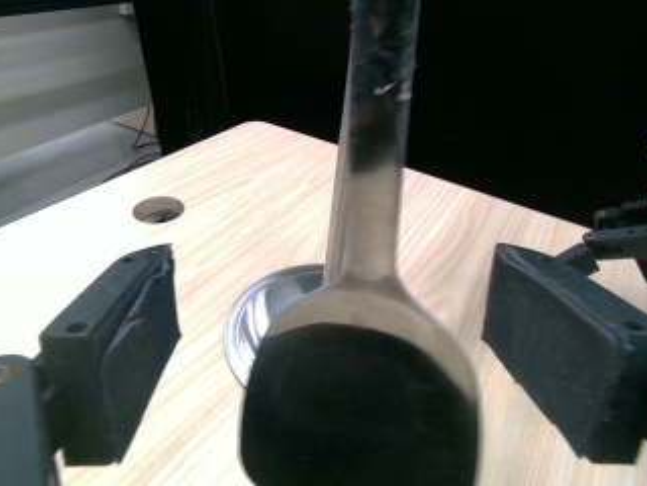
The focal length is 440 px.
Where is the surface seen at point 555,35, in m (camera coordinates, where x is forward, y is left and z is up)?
(0.732, -0.370, 0.334)

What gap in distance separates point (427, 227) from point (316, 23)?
804 millimetres

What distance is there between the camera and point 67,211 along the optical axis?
0.400m

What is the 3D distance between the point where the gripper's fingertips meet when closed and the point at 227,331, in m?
0.209

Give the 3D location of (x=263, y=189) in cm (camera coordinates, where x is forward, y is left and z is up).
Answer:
(47.3, 6.6, 5.8)

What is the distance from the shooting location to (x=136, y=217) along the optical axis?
406mm

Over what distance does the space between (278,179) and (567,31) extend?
55.9cm

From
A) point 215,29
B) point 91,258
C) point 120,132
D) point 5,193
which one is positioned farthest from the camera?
point 120,132

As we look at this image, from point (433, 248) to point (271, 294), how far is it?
0.163 m

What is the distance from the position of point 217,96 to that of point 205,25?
202 mm

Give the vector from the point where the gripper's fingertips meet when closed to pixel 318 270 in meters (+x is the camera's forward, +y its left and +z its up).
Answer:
(0.249, 0.006, -0.015)

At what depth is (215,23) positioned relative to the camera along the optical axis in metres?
1.216

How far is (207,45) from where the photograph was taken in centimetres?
125.5

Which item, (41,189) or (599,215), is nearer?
(599,215)

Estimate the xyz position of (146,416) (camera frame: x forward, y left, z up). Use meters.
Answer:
(0.248, 0.103, -0.101)

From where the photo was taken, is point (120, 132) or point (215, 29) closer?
point (215, 29)

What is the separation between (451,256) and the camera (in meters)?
0.405

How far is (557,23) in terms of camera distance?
0.724m

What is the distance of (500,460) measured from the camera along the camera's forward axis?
25.5 cm

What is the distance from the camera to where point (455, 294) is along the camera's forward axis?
0.363 m

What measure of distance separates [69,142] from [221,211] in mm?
1922

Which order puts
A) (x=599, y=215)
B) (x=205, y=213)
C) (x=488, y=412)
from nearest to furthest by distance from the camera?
1. (x=488, y=412)
2. (x=599, y=215)
3. (x=205, y=213)

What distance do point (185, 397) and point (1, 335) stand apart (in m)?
0.138

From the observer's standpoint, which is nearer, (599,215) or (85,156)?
(599,215)

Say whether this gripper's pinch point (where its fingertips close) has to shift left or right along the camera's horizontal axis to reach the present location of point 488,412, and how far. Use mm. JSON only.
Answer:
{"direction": "right", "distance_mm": 101}

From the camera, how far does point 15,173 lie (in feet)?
5.565

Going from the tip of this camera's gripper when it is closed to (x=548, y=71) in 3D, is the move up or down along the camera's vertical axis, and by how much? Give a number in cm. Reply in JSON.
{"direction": "up", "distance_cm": 29.3}
